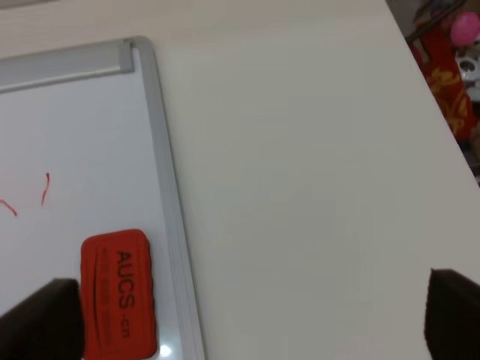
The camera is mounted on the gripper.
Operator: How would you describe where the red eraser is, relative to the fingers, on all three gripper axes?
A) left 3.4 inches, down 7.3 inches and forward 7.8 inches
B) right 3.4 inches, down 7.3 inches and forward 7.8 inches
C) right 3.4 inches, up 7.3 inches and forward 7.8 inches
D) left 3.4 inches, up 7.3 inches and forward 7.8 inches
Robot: A
